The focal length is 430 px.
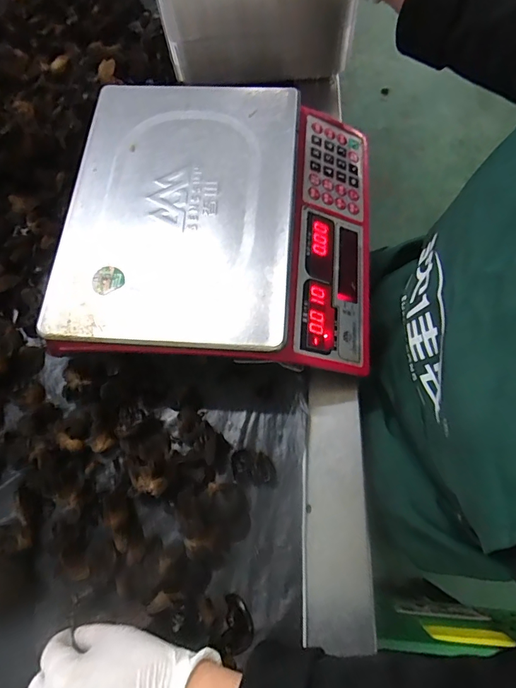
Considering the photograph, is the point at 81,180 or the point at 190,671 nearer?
the point at 190,671

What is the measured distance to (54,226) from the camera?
0.494 meters

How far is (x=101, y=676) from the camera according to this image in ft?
1.014

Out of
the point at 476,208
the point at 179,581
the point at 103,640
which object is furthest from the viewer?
the point at 179,581

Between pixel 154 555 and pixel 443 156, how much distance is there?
158.1 cm

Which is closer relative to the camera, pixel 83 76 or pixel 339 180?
pixel 339 180

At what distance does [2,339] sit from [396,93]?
5.603 feet

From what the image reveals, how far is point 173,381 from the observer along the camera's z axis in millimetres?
468

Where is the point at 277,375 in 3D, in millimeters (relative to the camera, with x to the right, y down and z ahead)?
(21, 33, 465)

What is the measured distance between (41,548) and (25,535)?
2.0 centimetres

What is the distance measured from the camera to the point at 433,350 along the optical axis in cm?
32.2

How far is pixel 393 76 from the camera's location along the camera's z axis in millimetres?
1641

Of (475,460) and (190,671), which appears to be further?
(190,671)

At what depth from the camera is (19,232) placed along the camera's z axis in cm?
50.0

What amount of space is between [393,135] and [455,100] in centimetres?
27.5

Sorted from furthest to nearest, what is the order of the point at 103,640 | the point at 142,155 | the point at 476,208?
the point at 142,155 → the point at 103,640 → the point at 476,208

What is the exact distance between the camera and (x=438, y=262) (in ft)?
1.023

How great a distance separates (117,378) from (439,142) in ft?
5.043

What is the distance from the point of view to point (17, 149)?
1.580 feet

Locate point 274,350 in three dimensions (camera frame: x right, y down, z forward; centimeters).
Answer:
(1.4, 0.5, 36.9)

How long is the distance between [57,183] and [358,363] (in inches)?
16.26

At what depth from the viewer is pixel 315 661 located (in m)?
0.328

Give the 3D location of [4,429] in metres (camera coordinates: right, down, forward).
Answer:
(-0.256, 0.085, 0.448)
